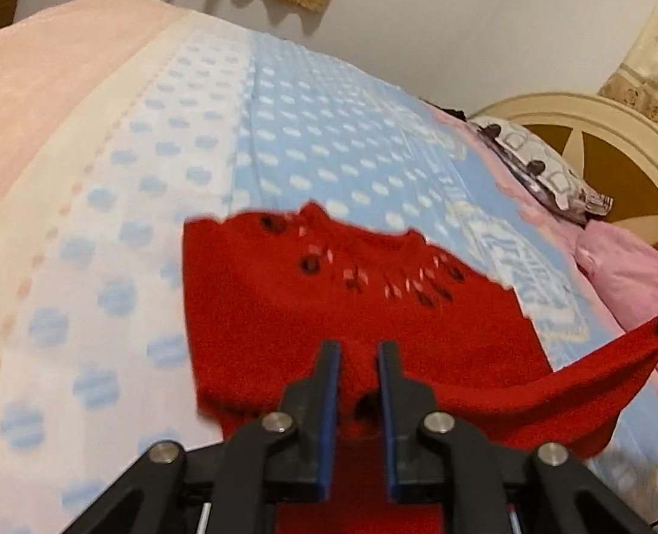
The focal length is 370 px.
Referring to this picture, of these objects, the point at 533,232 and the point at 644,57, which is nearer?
the point at 533,232

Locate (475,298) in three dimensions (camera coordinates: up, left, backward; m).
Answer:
(-0.040, -0.181, -0.431)

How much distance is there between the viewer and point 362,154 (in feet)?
2.010

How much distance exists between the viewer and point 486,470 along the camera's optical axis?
6.0 cm

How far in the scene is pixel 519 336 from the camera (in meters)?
0.382

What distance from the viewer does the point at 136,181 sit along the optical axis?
12.68 inches

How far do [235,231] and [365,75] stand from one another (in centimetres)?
112.3

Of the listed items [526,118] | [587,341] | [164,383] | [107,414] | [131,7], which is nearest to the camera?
[107,414]

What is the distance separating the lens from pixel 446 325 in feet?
1.199

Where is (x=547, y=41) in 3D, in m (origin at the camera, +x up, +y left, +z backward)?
(1.192, -1.130, -1.421)

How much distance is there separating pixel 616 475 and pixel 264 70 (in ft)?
3.002

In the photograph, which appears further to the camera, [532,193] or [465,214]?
[532,193]

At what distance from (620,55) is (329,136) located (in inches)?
59.65

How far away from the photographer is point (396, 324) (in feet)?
1.094

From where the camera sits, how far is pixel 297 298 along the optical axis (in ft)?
0.960

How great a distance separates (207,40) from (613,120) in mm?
1502

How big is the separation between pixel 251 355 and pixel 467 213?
0.538 metres

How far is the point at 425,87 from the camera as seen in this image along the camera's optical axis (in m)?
2.187

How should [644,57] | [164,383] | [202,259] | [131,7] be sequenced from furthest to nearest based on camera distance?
[644,57], [131,7], [202,259], [164,383]

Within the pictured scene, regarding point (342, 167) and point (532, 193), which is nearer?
point (342, 167)

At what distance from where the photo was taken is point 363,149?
0.631 m

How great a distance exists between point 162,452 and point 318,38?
2238 millimetres

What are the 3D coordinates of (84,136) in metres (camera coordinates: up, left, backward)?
(0.139, 0.272, -0.322)
